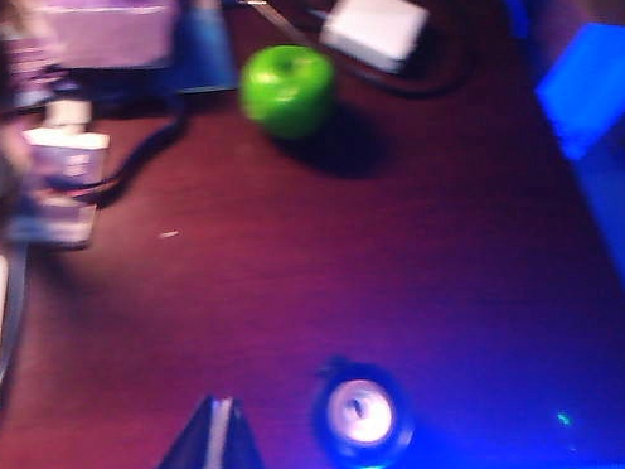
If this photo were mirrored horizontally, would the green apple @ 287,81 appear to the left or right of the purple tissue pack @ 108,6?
left
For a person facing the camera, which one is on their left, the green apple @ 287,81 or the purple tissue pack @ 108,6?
the green apple
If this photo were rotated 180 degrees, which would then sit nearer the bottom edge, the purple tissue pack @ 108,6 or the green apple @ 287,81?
the purple tissue pack
